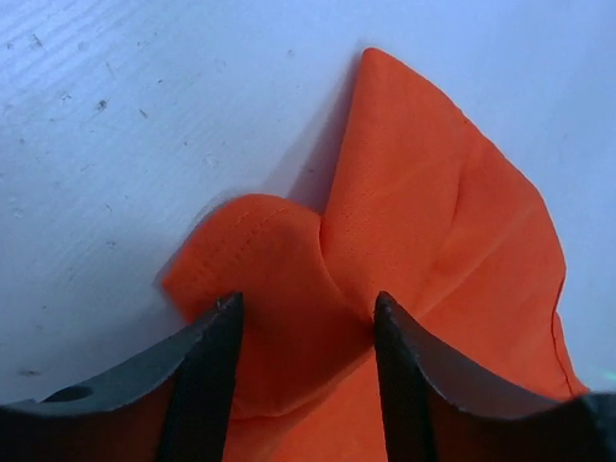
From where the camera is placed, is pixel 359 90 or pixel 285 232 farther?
pixel 359 90

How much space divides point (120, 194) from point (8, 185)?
0.026m

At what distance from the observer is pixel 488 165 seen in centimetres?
21.7

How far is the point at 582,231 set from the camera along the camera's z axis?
33.5cm

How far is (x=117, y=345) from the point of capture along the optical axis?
0.136 m

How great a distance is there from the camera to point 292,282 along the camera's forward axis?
0.472ft

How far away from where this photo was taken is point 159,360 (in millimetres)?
91

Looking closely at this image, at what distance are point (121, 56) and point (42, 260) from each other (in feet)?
0.183

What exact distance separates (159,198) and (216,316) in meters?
0.041

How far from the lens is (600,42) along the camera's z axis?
1.023 feet

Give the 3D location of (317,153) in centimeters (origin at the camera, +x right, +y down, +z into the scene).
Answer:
(0.3, -2.8, 17.3)

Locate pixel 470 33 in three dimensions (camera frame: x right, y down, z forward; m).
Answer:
(0.075, -0.091, 0.220)

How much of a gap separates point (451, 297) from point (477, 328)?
3.1 centimetres

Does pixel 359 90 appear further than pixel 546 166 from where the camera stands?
No

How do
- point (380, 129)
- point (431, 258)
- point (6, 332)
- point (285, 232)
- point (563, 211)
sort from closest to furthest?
point (6, 332), point (285, 232), point (380, 129), point (431, 258), point (563, 211)

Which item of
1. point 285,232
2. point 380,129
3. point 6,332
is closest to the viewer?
point 6,332

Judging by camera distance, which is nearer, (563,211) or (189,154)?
(189,154)

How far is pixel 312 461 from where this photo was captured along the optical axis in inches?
7.47

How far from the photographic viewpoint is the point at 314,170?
0.173 metres

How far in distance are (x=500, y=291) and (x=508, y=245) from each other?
0.081ft

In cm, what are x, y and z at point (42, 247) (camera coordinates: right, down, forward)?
(-6.6, 0.4, 12.1)

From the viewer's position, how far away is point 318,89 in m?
0.169

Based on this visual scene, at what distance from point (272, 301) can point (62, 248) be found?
2.31 inches
